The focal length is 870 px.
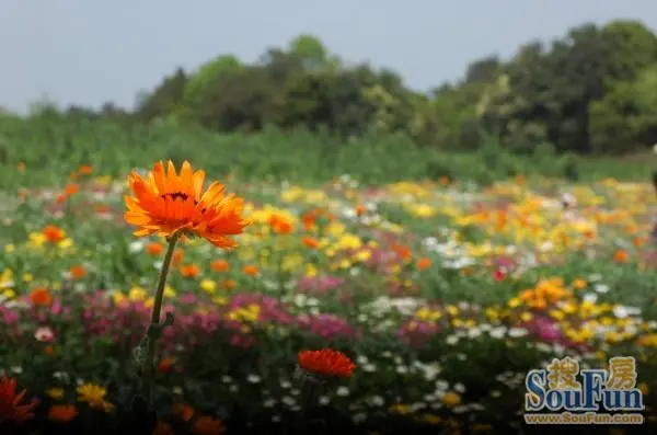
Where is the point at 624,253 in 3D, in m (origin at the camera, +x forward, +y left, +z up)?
(4.56, -1.55, -0.19)

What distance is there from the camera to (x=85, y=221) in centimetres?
445

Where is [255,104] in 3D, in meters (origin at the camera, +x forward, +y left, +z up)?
(16.62, 1.39, 2.16)

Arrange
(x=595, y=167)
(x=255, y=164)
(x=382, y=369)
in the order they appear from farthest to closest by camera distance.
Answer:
(x=595, y=167), (x=255, y=164), (x=382, y=369)

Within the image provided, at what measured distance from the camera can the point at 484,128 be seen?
69.6ft

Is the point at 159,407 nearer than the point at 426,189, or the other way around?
the point at 159,407

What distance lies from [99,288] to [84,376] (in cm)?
123

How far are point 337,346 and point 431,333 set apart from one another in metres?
0.43

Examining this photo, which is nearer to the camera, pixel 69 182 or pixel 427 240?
pixel 427 240

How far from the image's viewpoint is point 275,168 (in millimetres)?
7859

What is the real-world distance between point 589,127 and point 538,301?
1813 cm

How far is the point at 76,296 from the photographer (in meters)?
3.02

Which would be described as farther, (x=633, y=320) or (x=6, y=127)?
(x=6, y=127)

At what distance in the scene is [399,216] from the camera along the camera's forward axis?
5.49 metres

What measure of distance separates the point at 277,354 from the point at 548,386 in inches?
38.8

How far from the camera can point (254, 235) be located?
14.6 ft

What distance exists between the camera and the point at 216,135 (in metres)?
9.65

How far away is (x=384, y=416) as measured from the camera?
1994 mm

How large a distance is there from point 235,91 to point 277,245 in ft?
41.9

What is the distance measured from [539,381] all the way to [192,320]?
1.43 metres

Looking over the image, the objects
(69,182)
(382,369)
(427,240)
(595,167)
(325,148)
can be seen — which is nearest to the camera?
(382,369)

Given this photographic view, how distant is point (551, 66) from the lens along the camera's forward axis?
69.3 feet

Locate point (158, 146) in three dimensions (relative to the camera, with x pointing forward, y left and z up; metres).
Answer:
(7.97, 1.56, 0.65)
